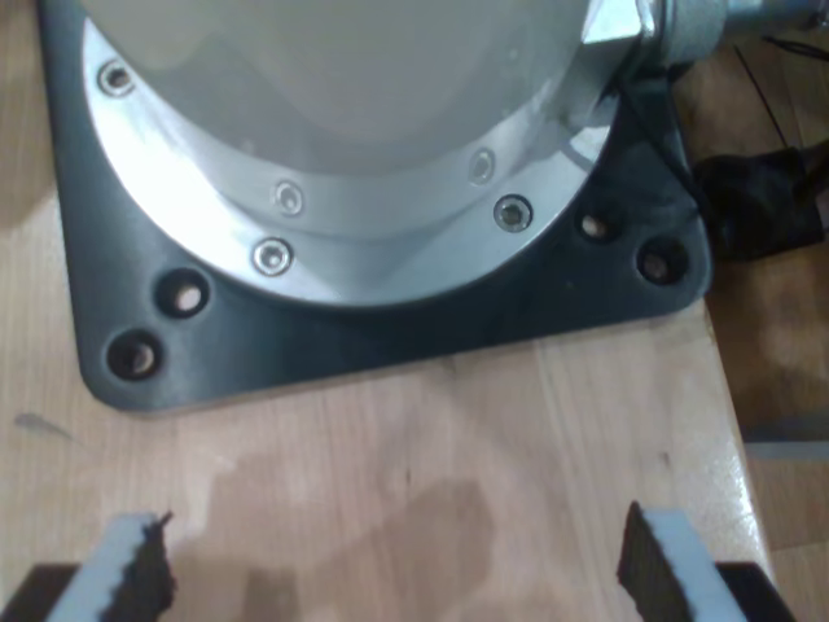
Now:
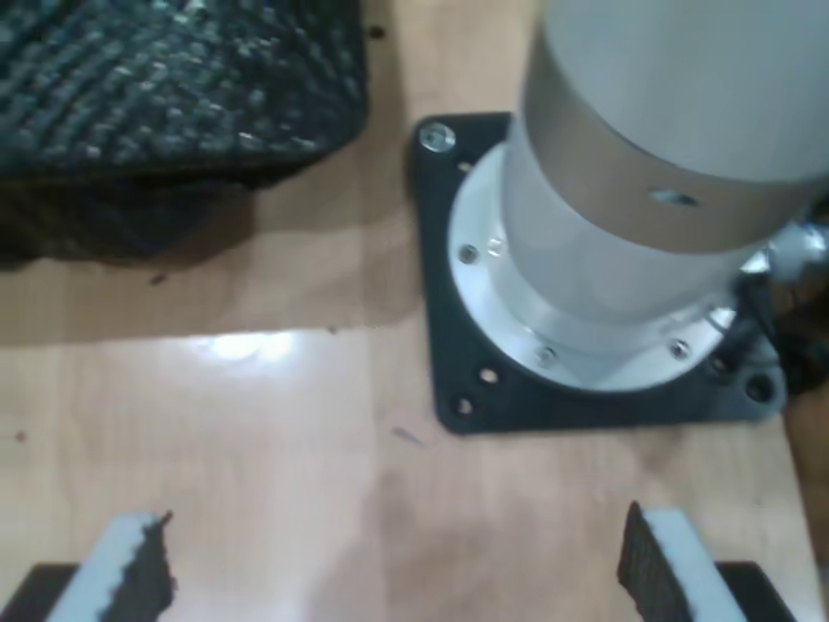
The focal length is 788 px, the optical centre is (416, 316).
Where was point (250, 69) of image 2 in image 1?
out of view
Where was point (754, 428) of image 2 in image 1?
[657, 330]
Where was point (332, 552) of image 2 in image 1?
out of view
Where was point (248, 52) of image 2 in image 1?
out of view
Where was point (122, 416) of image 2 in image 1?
out of view
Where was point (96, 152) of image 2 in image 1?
out of view
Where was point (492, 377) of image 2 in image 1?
[189, 298]
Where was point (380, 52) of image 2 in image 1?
out of view
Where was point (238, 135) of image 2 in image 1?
out of view
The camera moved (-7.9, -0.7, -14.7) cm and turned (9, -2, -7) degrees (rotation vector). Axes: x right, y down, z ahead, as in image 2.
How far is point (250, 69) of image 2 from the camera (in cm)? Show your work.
In image 1: out of view, so can't triangulate
Depth ~ 26.8 cm
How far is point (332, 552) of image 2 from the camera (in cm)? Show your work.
In image 1: out of view, so can't triangulate
Depth ~ 31.2 cm
